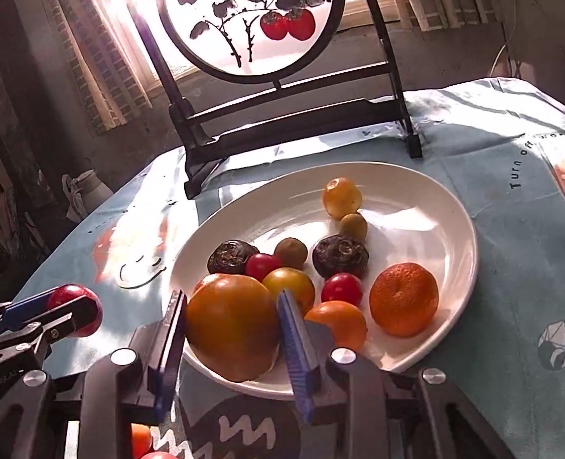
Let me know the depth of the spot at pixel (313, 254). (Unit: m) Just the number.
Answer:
0.240
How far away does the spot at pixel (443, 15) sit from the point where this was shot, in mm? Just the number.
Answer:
590
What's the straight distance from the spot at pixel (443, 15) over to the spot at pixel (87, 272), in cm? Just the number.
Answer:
97.5
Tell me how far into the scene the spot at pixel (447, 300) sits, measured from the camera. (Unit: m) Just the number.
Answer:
0.172
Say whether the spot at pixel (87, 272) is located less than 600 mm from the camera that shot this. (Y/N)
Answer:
Y
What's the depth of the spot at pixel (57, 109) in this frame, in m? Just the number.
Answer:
1.210
